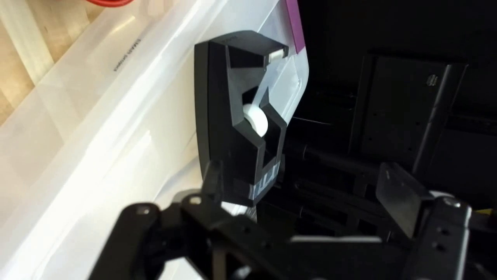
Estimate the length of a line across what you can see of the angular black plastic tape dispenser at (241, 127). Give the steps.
True size ≈ 16.5 cm
Opposite edges: (241, 31), (241, 204)
Size in the image = 204 − 31 = 173 px
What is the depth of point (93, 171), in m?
0.192
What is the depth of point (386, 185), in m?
0.151
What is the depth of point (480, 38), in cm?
55.0
